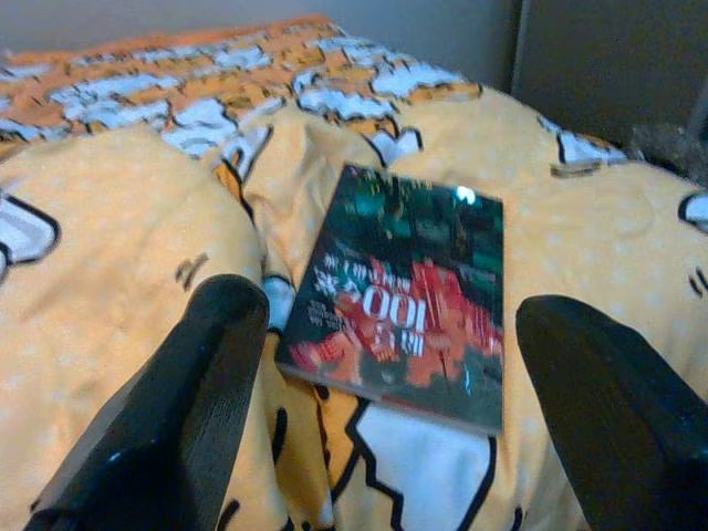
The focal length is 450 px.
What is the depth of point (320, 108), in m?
0.566
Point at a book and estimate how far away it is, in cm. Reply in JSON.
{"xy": [409, 293], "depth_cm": 31.1}
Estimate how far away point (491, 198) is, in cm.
39.1
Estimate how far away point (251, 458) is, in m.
0.199
